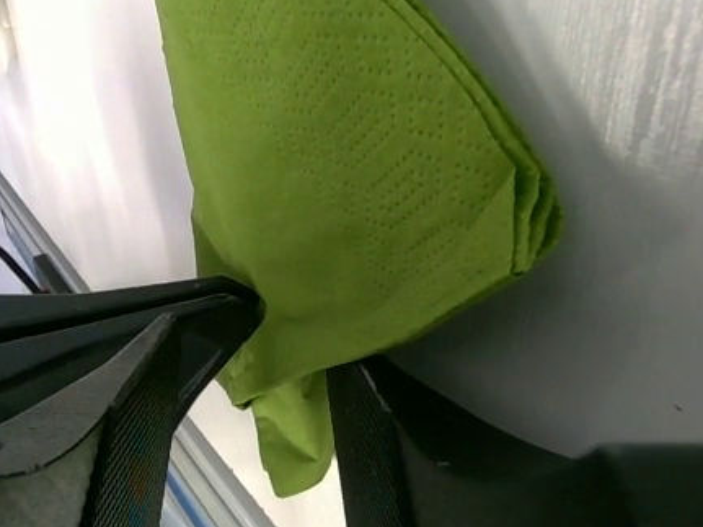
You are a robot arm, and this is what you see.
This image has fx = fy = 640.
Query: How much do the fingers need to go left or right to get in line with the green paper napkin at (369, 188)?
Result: right: 21mm
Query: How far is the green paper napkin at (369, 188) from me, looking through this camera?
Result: ~105mm
